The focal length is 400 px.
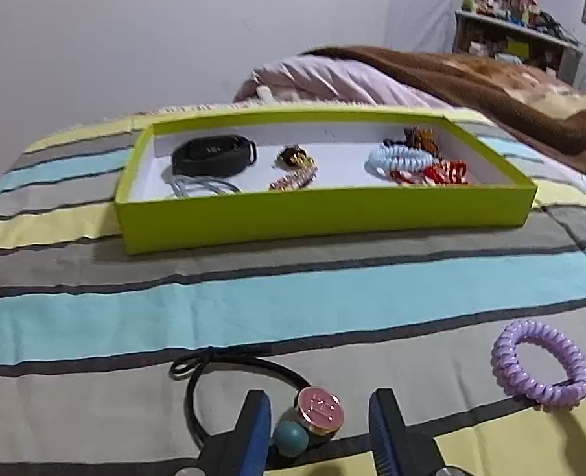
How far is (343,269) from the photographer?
214mm

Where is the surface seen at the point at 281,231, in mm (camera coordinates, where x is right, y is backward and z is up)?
(-7, -228, 4)

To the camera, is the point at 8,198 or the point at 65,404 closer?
the point at 65,404

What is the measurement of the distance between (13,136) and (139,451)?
1224 millimetres

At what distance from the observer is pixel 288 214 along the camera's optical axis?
221mm

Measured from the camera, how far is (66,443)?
0.403 feet

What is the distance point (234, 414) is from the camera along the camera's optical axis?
14.1 cm

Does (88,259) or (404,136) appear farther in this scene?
(404,136)

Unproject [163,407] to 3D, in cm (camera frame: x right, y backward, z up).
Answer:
(-5.3, -14.1, -6.5)

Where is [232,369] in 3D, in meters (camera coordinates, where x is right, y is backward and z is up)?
(-0.026, -0.158, -0.054)

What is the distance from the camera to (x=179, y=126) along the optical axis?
32.7 centimetres

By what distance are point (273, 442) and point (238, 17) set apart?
4.774 ft

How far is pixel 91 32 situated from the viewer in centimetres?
98.3

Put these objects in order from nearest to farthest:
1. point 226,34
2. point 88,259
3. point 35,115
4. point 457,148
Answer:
point 88,259
point 457,148
point 35,115
point 226,34

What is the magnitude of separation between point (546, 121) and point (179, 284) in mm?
719

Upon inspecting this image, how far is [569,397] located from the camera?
0.453 feet

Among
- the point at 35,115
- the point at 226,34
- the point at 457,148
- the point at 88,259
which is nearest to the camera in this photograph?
the point at 88,259

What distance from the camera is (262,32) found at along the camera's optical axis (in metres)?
1.369

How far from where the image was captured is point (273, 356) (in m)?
0.165

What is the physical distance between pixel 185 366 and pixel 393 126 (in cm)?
29.6

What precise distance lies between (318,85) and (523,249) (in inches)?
20.85

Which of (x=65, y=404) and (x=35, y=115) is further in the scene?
(x=35, y=115)

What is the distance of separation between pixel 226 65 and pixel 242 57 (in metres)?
0.070
